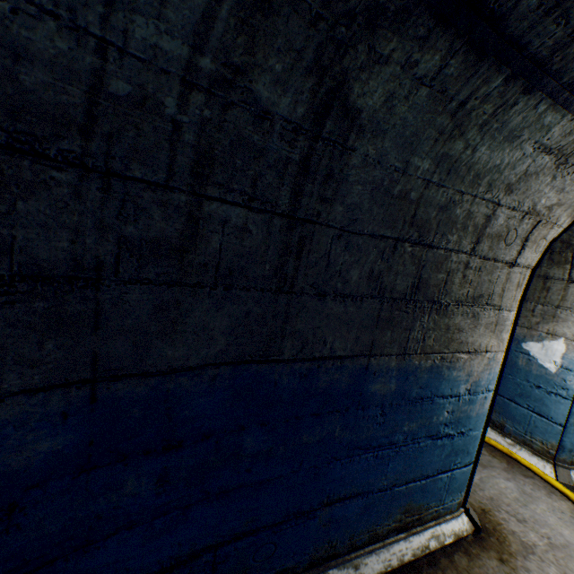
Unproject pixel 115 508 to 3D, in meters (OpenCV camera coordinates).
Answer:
(-0.66, 0.85, 1.10)

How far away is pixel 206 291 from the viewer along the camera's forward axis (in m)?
1.13

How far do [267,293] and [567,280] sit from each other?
3.95m

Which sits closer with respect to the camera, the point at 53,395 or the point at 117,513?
the point at 53,395

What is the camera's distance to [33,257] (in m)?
0.80

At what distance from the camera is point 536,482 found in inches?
127

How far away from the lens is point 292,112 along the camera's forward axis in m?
1.05

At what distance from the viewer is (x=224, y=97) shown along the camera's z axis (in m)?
0.92

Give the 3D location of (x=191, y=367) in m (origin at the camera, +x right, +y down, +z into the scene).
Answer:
(-0.39, 0.32, 1.16)

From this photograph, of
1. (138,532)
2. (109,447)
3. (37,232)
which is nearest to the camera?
(37,232)

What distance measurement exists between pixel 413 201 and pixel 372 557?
7.83 feet

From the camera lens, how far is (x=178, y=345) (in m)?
1.11

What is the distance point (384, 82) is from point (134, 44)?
0.84 metres

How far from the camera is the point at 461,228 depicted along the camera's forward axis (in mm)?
1704

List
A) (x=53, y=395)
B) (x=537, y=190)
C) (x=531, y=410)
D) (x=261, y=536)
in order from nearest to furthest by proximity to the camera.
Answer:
(x=53, y=395) < (x=261, y=536) < (x=537, y=190) < (x=531, y=410)

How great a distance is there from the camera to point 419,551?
216 centimetres

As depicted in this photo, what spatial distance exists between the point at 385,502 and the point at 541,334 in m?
3.04

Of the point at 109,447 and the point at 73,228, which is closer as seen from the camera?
the point at 73,228

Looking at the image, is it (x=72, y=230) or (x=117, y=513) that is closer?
(x=72, y=230)

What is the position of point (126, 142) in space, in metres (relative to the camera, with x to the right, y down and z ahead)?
(-0.48, -0.43, 0.85)

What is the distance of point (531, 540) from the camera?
8.10 ft

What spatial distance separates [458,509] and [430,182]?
2729mm

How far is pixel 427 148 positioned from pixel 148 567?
2.24 meters
